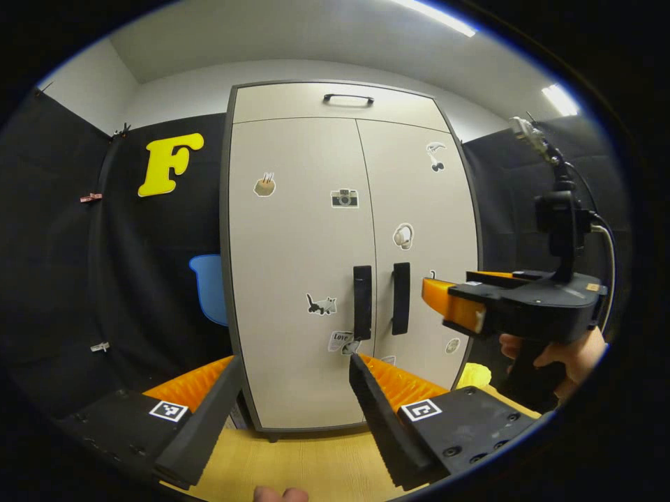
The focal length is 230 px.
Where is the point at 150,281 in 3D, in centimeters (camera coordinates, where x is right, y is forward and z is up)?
(-67.9, 61.5, -12.9)

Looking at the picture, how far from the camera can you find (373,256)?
1.270 ft

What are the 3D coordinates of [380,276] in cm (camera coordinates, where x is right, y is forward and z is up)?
(8.2, 38.9, -5.0)

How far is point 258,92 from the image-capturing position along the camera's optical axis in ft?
1.176

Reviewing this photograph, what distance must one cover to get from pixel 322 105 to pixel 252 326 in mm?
518

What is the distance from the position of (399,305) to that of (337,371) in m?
0.192

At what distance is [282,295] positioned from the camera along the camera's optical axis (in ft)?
1.180

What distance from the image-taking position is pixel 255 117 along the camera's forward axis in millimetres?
355

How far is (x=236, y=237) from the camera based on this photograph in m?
0.345

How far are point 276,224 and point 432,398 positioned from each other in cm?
34.3

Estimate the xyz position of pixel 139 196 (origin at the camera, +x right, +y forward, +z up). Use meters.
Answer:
(-0.747, 0.601, 0.254)

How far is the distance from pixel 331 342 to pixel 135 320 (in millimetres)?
812

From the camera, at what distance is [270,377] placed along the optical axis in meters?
0.356

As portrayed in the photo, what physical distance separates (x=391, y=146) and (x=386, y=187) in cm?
10.8

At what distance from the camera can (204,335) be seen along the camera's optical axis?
674mm

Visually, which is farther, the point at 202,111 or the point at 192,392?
the point at 202,111

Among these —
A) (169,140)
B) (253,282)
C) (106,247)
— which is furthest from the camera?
(169,140)

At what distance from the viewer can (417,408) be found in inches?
2.78

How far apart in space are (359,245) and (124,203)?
911mm

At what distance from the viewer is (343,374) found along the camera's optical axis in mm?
381

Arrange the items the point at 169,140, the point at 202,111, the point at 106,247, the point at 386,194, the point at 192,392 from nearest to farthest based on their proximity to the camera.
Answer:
the point at 192,392, the point at 386,194, the point at 106,247, the point at 169,140, the point at 202,111

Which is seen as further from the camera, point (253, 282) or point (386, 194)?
point (386, 194)

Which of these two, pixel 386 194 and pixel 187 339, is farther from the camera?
pixel 187 339
